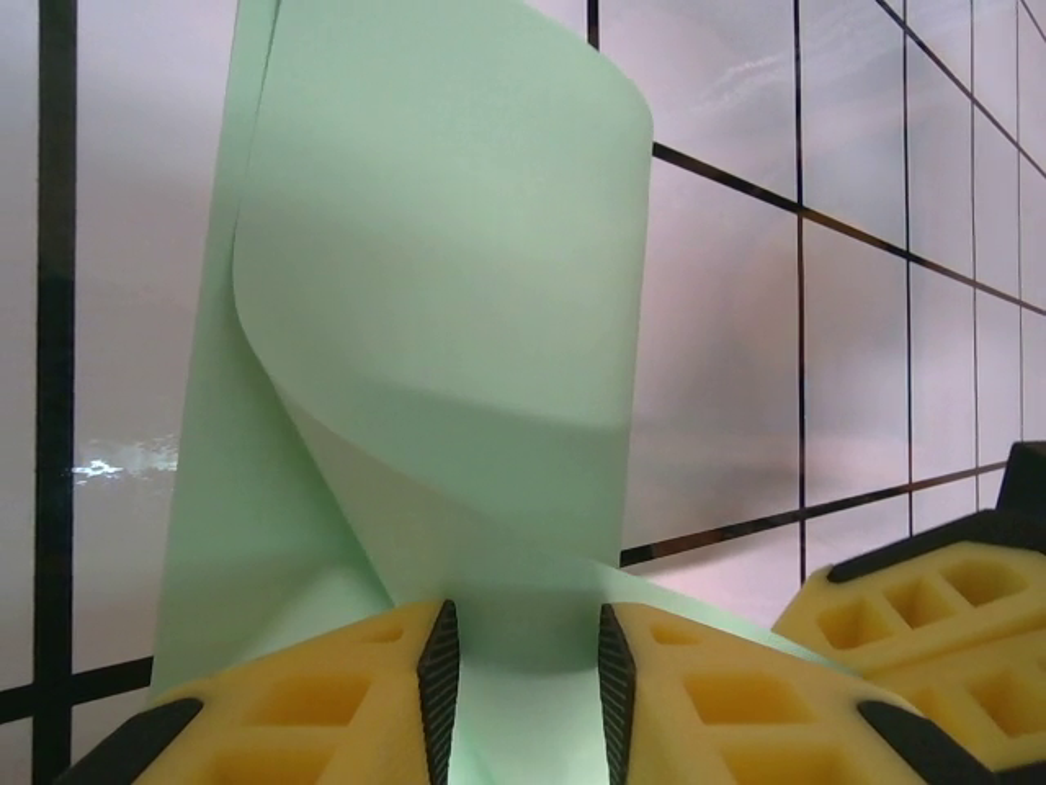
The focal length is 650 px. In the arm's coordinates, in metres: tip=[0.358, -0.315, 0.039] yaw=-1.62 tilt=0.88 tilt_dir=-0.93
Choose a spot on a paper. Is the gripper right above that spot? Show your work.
Paper: pixel (430, 224)
Where the gripper would land: (422, 595)
Error right in the image ~ 0.000 m
Error up in the image ~ 0.067 m
Image right, in the arm's axes = (cos(yaw), sin(yaw)) = (cos(-1.62), sin(-1.62)) = (-0.049, -0.999)
Image up, in the arm's axes = (-sin(yaw), cos(yaw)) = (0.999, -0.049)
Move = error right * image right + error up * image up = 0.000 * (-0.049, -0.999) + 0.067 * (0.999, -0.049) = (0.067, -0.003) m
Goal = tip + move = (0.358, -0.315) + (0.067, -0.003) = (0.425, -0.318) m
Distance to move = sqrt(0.067**2 + (-0.003)**2) = 0.067 m
Lined up (within 0.02 m)? 0.067 >= 0.02, so no
